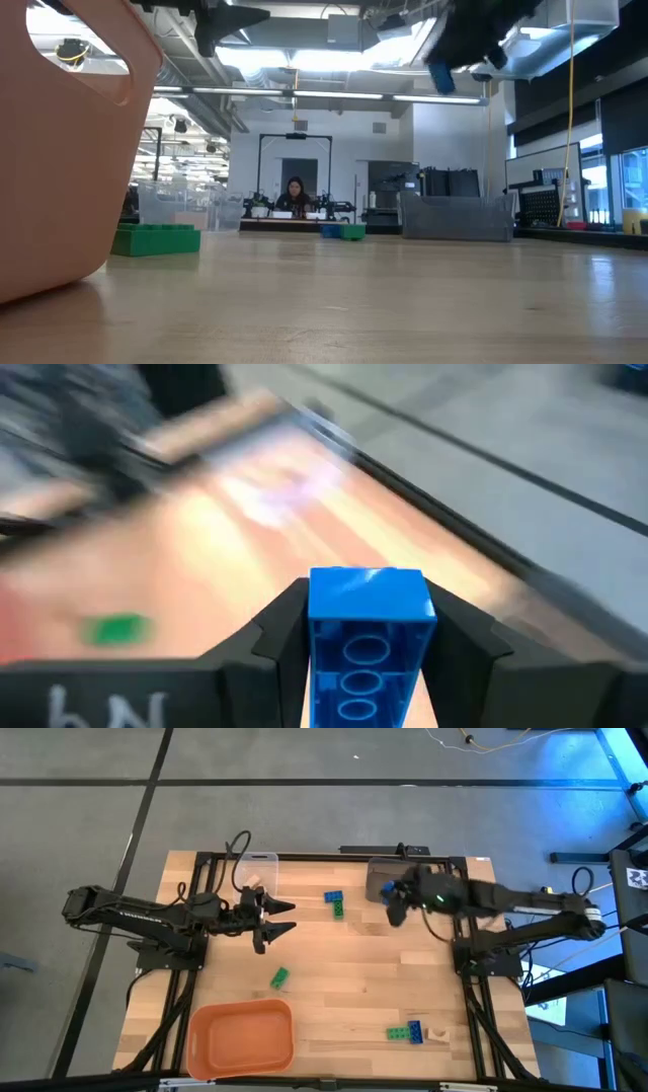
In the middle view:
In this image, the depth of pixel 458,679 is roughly 6.9cm.
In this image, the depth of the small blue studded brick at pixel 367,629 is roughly 8.6cm.
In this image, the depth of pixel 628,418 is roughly 197.8cm.
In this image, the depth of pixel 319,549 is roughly 46.6cm.
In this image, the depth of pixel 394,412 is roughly 231.7cm.
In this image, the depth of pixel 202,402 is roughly 207.9cm.
